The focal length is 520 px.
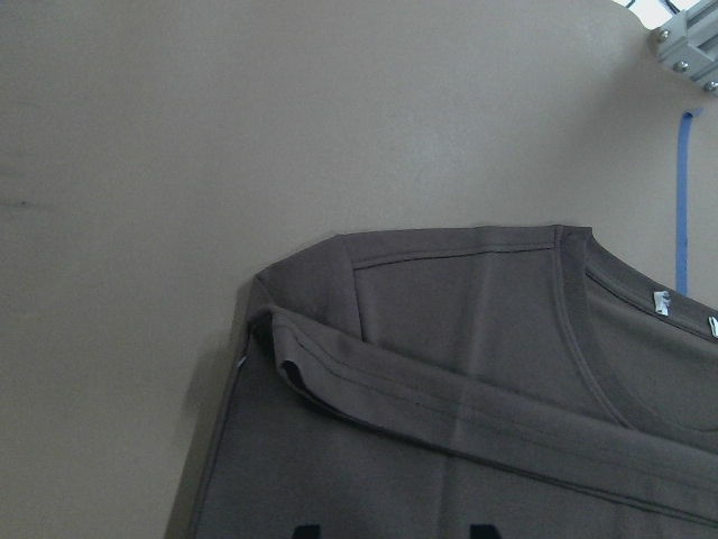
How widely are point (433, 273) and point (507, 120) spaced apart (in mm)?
114

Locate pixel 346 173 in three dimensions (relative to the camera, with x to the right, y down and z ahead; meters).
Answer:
(-0.007, -0.049, 0.261)

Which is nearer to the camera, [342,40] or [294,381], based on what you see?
[294,381]

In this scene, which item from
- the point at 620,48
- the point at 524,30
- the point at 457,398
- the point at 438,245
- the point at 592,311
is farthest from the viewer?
the point at 620,48

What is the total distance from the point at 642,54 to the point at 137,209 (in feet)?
1.192

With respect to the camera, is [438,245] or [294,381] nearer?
[294,381]

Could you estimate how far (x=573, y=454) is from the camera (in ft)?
0.876

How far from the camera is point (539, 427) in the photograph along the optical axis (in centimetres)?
26.3

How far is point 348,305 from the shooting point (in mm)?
242

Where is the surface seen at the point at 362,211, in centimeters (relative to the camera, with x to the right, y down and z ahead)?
(0.2, -3.0, 25.9)

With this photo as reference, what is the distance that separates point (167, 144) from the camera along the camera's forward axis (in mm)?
229

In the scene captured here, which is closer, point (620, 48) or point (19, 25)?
point (19, 25)

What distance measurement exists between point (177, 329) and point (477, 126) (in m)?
0.199

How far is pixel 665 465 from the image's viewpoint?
11.41 inches

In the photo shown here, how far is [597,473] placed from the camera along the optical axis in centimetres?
27.0

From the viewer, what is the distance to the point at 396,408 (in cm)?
23.4

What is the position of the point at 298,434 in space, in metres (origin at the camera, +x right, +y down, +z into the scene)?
(-0.025, 0.068, 0.219)

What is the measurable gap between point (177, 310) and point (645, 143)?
0.322 meters

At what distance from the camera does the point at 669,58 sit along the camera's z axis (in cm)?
37.6

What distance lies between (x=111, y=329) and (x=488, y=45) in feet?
0.874

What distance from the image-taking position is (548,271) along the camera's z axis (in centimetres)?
29.2

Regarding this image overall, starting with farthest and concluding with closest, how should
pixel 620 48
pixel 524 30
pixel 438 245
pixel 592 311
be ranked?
pixel 620 48 > pixel 524 30 > pixel 592 311 > pixel 438 245

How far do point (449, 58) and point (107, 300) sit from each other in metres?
0.227
